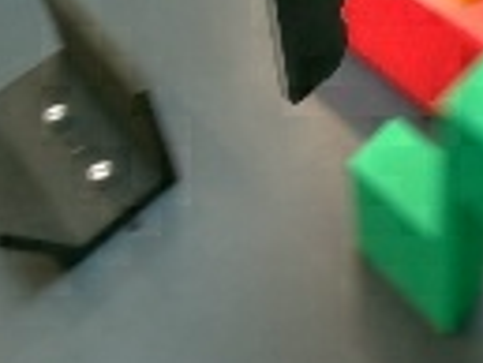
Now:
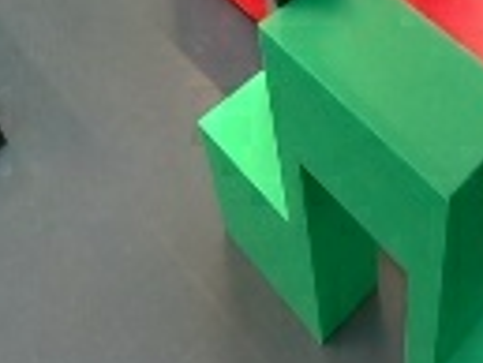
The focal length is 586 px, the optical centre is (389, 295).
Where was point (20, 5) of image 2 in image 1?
[171, 57]
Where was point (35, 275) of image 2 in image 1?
[220, 290]
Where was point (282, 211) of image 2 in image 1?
[447, 242]
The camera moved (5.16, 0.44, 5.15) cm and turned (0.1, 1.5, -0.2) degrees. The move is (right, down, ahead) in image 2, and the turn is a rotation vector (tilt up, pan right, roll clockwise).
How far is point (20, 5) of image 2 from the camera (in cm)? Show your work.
In image 1: (171, 57)
Lens distortion: small, but non-square pixels can throw off triangulation
Estimated depth ≈ 30.9 cm
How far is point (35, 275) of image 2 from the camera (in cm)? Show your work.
In image 1: (220, 290)
Lens distortion: small
Corrected for the turn = (220, 290) rotated by (-0.1, -1.5, 0.2) degrees = (203, 290)
Parallax in x = 203 − 35 = 168 px
Pixels from centre = 203 − 389 = -186 px
Depth = (focal length × move right − pixels from centre × move ahead) ÷ parallax = (586 × 5.16 − (-186) × 5.15) ÷ 168 = (3023.76 − (-957.9)) ÷ 168 = 3981.66 ÷ 168 = 23.7 cm
